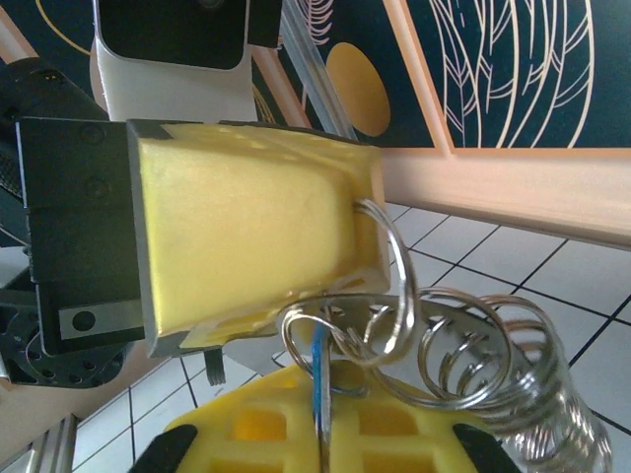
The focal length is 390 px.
Say the depth of the spot at pixel (108, 147). Tell me briefly. -> Somewhere near 10.6 cm.
Say the depth of the spot at pixel (404, 416). Tell me briefly. -> Somewhere near 7.0 cm.
Say the depth of the spot at pixel (28, 149). Tell me briefly. -> Somewhere near 9.8 cm.
Say the depth of the spot at pixel (519, 288). Tell me briefly. -> Somewhere near 46.0 cm.
Say the depth of the spot at pixel (455, 188). Tell me briefly. -> Somewhere near 65.2 cm.
Say the depth of the spot at pixel (99, 367). Tell me briefly. -> Somewhere near 20.4 cm.
What's the depth to the spot at pixel (166, 416)? Tell me briefly. -> Depth: 57.0 cm.
Can you estimate how far the spot at pixel (455, 188) is from the spot at pixel (404, 416)? Tell me briefly. -> approx 63.4 cm
